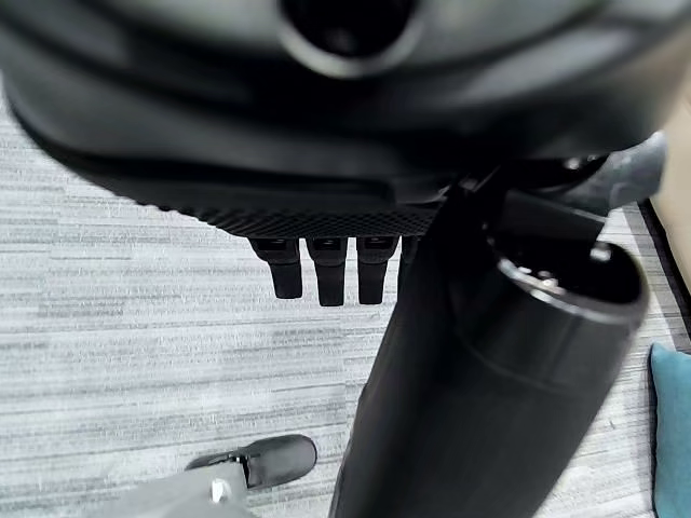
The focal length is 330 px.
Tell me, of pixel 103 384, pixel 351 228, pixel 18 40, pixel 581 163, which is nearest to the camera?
pixel 18 40

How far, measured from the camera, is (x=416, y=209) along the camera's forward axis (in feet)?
0.262

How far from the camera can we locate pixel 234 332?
59.3 centimetres

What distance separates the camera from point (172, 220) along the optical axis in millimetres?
624

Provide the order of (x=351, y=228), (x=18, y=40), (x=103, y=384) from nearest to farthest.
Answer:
1. (x=18, y=40)
2. (x=351, y=228)
3. (x=103, y=384)

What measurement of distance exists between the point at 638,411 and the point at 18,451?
1175 millimetres

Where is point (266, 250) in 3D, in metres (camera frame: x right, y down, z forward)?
(-0.041, -0.009, 0.140)

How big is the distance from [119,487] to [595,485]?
869 millimetres

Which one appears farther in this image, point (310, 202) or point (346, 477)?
point (346, 477)

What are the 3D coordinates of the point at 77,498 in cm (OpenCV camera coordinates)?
(-43.3, 34.5, 49.0)

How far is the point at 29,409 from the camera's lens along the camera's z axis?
50.5 cm

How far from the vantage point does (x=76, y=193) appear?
605 mm

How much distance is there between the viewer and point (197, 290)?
1.967ft

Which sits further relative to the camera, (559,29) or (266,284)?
(266,284)

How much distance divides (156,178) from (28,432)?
0.696 m

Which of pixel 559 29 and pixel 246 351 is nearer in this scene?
pixel 559 29

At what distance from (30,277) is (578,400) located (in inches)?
30.72

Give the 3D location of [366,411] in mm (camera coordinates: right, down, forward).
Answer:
(2, 43, 99)

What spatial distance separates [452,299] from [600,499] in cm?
87.6

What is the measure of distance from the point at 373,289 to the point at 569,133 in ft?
0.433

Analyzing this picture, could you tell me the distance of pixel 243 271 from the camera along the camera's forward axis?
625mm

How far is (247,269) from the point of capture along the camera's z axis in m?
0.627

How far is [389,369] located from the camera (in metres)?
0.087
